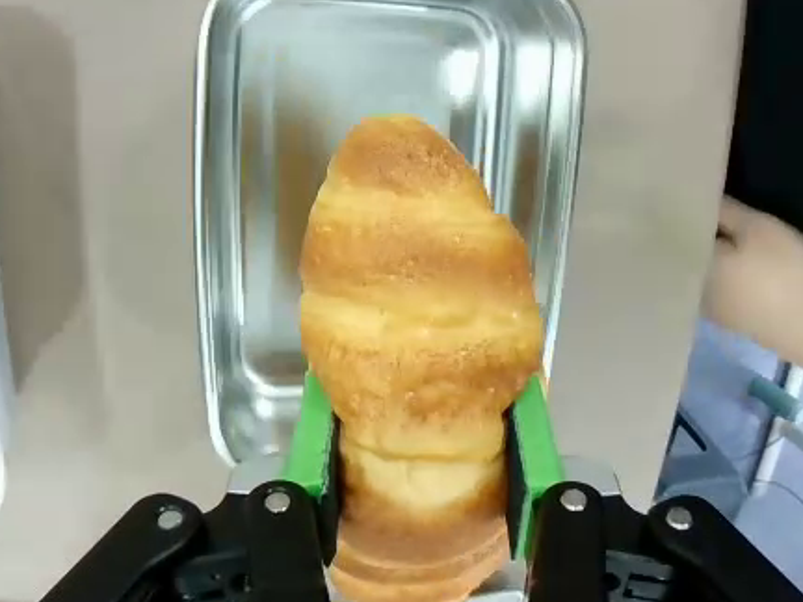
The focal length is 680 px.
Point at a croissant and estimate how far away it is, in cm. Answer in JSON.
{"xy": [422, 329], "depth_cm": 12.1}
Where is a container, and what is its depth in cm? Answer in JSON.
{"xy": [322, 38], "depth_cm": 24.9}
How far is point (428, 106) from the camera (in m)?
0.270
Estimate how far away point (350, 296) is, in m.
0.125
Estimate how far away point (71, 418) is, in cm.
25.8
